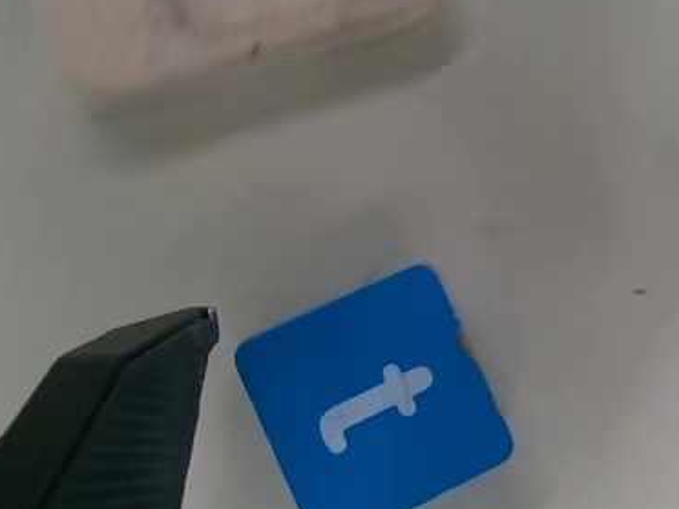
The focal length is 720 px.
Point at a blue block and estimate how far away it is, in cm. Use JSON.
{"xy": [375, 405], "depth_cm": 10.9}
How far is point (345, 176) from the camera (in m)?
0.121
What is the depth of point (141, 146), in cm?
11.5
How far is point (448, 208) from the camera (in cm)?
12.3
